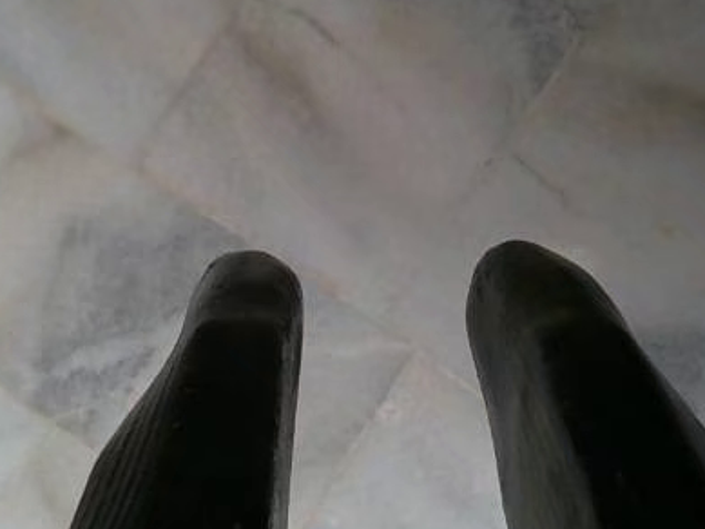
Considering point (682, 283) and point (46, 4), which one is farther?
point (46, 4)

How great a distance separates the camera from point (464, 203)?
25.75 inches

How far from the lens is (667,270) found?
0.633 metres

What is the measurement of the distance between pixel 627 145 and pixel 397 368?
27.8cm

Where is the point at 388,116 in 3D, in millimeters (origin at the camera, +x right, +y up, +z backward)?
(32, 133, -663)

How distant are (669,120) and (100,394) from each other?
56.8 cm

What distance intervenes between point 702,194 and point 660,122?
71 millimetres

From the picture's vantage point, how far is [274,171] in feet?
2.210

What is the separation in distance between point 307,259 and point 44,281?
0.840 feet

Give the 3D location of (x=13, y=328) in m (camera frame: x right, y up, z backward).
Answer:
(-0.326, -0.062, -0.704)

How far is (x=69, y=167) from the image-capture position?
69.7cm

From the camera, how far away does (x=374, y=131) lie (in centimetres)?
66.4

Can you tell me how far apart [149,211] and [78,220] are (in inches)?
2.80

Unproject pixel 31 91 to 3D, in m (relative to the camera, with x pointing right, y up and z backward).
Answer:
(-0.312, 0.168, -0.704)

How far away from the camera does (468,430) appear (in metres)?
0.651

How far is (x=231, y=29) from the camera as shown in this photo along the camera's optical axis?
68.1cm

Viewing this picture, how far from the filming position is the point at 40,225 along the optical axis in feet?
2.297

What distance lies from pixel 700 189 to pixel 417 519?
375mm

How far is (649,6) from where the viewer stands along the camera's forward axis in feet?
2.090
